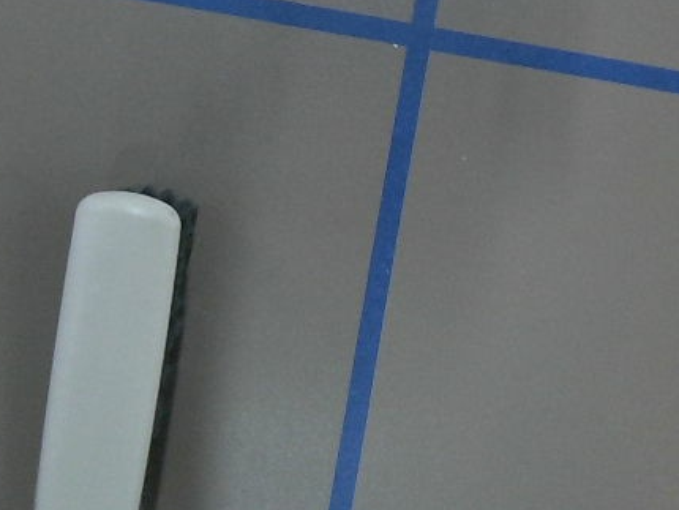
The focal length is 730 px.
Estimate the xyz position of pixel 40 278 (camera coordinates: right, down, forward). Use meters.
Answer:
(-0.129, 0.010, 0.315)

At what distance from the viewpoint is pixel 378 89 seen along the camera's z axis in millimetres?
315

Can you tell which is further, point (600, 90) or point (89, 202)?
point (600, 90)

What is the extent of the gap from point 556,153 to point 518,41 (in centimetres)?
5.2

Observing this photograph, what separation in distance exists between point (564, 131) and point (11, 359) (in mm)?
260

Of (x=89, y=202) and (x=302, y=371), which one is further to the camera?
(x=302, y=371)

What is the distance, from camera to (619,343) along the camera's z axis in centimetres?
32.9

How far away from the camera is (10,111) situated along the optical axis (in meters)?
0.31

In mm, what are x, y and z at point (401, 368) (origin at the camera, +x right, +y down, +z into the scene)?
(27, 50, 325)

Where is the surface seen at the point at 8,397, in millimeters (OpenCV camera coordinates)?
(-143, 62, 318)

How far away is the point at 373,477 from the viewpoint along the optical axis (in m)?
0.33

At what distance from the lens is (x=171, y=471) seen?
0.32m

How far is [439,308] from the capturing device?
0.32m

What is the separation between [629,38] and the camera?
31.8 centimetres

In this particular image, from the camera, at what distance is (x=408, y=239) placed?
321 millimetres

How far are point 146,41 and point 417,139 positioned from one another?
124mm

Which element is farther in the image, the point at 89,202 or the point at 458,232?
the point at 458,232

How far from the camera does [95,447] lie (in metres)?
0.27

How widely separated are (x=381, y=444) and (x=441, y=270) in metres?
0.08

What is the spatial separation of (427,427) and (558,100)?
155 mm

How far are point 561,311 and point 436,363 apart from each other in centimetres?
6.0
